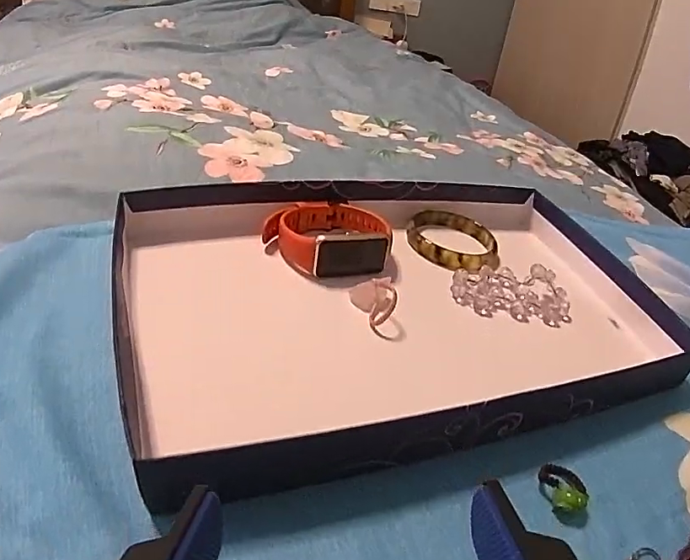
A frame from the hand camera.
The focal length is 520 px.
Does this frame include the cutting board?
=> nope
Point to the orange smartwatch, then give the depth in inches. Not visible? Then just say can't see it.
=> [332, 240], 11 inches
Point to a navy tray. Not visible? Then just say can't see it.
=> [425, 446]
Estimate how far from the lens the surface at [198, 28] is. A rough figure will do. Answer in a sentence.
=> The camera is 57 inches from the surface at [198, 28].
